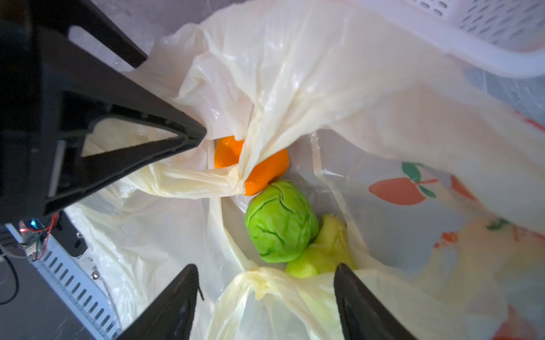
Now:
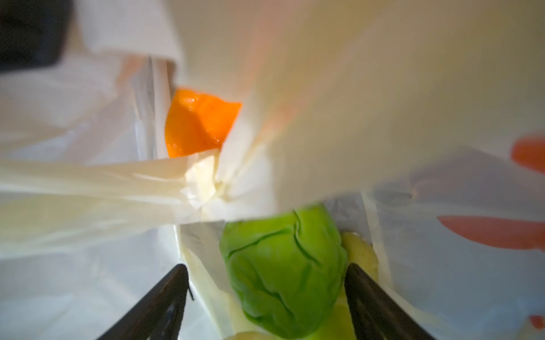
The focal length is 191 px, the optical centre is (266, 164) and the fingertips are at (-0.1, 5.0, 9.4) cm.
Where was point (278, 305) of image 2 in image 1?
[277, 237]
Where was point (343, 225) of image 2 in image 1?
[322, 210]
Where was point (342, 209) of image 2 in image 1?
[321, 200]
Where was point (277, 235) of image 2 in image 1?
[271, 201]
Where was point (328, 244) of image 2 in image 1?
[299, 204]
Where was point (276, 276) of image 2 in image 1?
[273, 222]
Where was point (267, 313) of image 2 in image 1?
[272, 245]
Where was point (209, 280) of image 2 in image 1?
[236, 246]
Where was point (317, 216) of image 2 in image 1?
[292, 191]
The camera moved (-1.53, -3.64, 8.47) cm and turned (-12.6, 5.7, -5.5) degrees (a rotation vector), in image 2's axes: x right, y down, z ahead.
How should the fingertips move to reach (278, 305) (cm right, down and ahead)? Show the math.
Same point in image 1: (277, 237)
Lens distortion: small
Without the rotation = (277, 237) rotated by (12.6, -5.7, 5.5) degrees = (253, 192)
Shift in y = 192 − 305 = -113 px
Pixels from centre = 192 − 164 = 28 px
Depth = (focal length × move down − pixels from centre × move ahead) / shift = (191 × (-3.64) − 28 × 8.47) / (-113) = (-695.24 − 237.16) / (-113) = -932.4 / (-113) = 8.3 cm
Right of the camera ≈ 0.6 cm
Down from the camera ≈ 5.7 cm
Offset = (right, down, depth) − fingertips = (0.6, 5.7, 8.3) − (-0.1, 5.0, 9.4) = (0.7, 0.7, -1.1) cm
Between the fingers? yes
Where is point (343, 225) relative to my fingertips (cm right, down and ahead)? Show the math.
Same point in image 1: (322, 210)
Lens distortion: small
Without the rotation = (322, 210) rotated by (12.6, -5.7, 5.5) degrees = (298, 171)
Shift in y = 171 − 225 = -54 px
Pixels from centre = 171 − 164 = 7 px
Depth = (focal length × move down − pixels from centre × move ahead) / shift = (191 × (-3.64) − 7 × 8.47) / (-54) = (-695.24 − 59.29) / (-54) = -754.53 / (-54) = 14.0 cm
Right of the camera ≈ 5.6 cm
Down from the camera ≈ 4.2 cm
Offset = (right, down, depth) − fingertips = (5.6, 4.2, 14.0) − (-0.1, 5.0, 9.4) = (5.7, -0.8, 4.6) cm
Between the fingers? no
